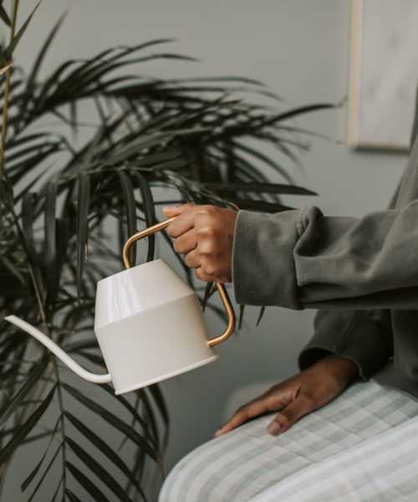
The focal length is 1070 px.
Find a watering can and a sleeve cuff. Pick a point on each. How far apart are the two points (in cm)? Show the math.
Watering can: at (144, 324), depth ≈ 112.6 cm
Sleeve cuff: at (265, 258), depth ≈ 117.9 cm
Gap in the image plane ≈ 14.7 cm
Depth gap = 117.9 - 112.6 = 5.3 cm
Straight-line distance = √(gap in the image plane² + depth gap²) = √(14.7² + 5.3²) = 15.6 cm
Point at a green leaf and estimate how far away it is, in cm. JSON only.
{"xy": [83, 225], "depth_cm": 132.0}
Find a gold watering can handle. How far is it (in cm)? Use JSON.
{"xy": [219, 284], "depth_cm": 119.1}
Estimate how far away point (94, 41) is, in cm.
206.6
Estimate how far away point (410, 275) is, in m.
1.122
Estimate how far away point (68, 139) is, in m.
2.085
